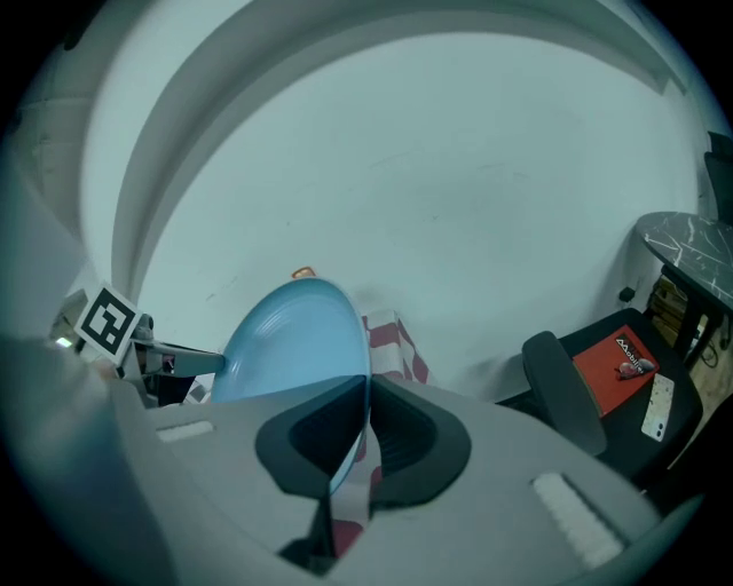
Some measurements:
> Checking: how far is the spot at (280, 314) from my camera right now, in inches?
7.6in
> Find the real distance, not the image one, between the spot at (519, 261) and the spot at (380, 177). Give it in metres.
0.375m
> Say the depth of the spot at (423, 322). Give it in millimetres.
433mm
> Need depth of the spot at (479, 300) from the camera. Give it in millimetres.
390mm
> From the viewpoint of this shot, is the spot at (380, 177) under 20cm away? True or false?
false
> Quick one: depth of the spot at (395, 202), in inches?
12.8in
